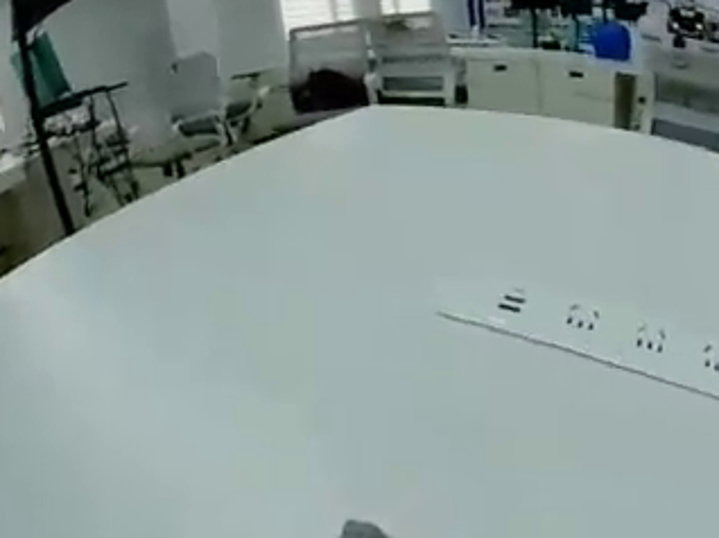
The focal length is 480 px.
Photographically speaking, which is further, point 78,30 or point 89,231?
point 78,30

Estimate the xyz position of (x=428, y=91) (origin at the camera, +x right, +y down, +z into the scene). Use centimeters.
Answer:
(38.3, -100.7, 254.2)

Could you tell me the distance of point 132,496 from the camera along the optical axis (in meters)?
0.173

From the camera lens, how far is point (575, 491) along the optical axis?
15.6cm

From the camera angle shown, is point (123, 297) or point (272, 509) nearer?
point (272, 509)

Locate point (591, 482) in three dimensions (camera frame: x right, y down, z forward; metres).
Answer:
(0.093, 0.080, 0.158)

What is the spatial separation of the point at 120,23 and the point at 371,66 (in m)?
2.997

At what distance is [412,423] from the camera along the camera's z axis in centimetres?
19.9

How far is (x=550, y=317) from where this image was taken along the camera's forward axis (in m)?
0.257

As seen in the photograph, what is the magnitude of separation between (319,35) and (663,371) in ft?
9.127

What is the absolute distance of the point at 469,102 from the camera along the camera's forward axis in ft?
8.246

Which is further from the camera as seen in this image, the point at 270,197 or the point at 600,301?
the point at 270,197

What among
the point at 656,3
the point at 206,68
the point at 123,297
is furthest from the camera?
the point at 656,3

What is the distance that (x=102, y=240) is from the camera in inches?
18.09

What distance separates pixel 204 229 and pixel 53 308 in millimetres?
159

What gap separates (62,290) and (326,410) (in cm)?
29.8

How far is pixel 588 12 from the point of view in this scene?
4.559m

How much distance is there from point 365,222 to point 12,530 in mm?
336

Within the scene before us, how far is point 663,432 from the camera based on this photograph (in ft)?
0.568

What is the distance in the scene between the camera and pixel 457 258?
1.078 feet

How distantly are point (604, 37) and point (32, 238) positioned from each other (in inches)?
152.60

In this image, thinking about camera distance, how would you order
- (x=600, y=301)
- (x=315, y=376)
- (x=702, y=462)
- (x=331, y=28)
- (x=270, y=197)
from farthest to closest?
(x=331, y=28), (x=270, y=197), (x=600, y=301), (x=315, y=376), (x=702, y=462)

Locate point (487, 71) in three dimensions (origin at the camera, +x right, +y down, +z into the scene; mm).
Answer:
(679, -1089, 2368)
